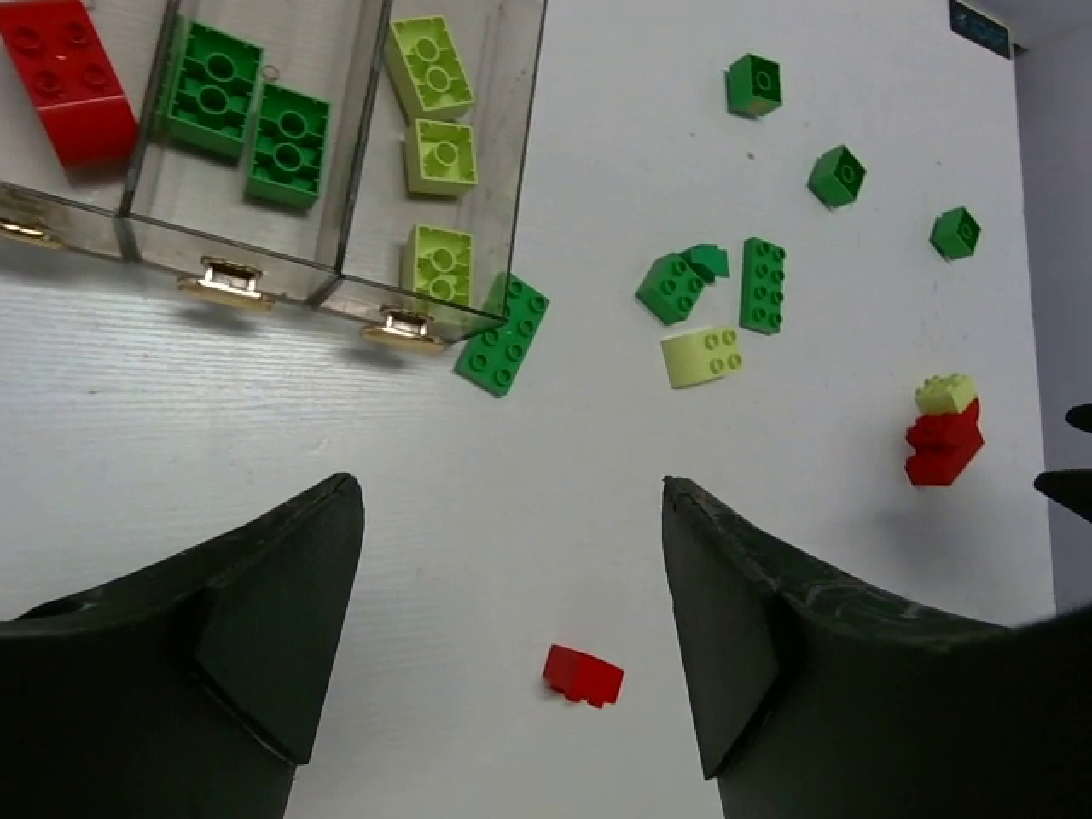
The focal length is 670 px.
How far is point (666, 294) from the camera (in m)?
0.42
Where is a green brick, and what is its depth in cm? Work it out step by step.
Location: (490, 359)
Endpoints: (478, 384), (531, 287)
Size in the image = sqrt((531 - 478)^2 + (384 - 287)^2) = 111 px
Real size: about 6.5 cm
Depth = focal length * real size / size in the image = 670 * 6.5 / 111 = 39.2 cm
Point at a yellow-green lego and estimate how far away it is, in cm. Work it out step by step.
Location: (700, 357)
Endpoints: (667, 364), (738, 347)
Size in the image = sqrt((738 - 667)^2 + (364 - 347)^2) = 73 px
Real size: about 5.0 cm
Depth = focal length * real size / size in the image = 670 * 5.0 / 73 = 45.9 cm
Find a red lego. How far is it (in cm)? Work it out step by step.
Location: (582, 678)
Endpoints: (544, 666), (619, 691)
Size in the image = sqrt((619 - 544)^2 + (691 - 666)^2) = 79 px
Real size: about 4.3 cm
Depth = focal length * real size / size in the image = 670 * 4.3 / 79 = 36.5 cm
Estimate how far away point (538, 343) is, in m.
0.39
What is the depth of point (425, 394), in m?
0.36
